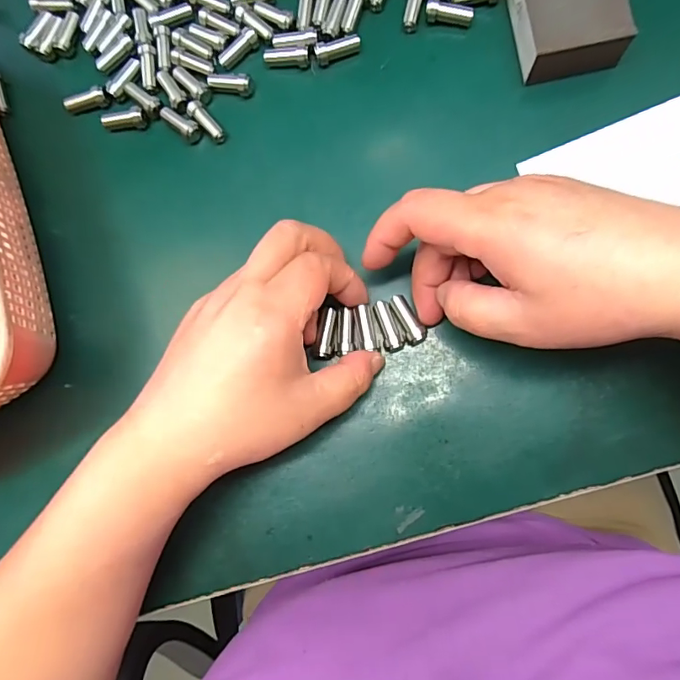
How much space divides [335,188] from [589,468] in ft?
0.654

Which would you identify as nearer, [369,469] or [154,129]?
[369,469]

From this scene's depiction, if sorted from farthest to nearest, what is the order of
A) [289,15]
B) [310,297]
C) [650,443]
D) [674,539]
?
[674,539]
[289,15]
[650,443]
[310,297]

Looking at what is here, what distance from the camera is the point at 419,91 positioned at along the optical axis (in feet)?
0.910

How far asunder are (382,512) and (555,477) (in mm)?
89

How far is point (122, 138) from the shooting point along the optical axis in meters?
0.294

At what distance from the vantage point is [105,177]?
291 mm

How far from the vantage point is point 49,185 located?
11.47 inches

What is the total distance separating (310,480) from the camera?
254mm

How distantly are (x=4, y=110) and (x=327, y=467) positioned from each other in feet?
0.966

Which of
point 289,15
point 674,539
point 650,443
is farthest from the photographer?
point 674,539

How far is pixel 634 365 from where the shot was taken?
241mm

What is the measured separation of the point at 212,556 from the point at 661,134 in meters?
0.329

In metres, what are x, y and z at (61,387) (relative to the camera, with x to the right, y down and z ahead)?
(-0.167, 0.028, 0.288)

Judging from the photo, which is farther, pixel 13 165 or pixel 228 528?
pixel 13 165

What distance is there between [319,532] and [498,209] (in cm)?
17.8

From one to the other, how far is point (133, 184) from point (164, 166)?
0.071 feet

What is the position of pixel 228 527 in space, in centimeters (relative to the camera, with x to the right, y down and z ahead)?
(-5.9, 9.9, 25.5)

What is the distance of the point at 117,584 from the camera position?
20.9cm

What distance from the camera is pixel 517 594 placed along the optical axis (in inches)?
8.19

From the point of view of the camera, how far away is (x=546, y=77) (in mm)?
262

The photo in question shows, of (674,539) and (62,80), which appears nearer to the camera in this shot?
(62,80)

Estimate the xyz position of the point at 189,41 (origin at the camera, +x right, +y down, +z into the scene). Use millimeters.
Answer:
(-90, -178, 287)
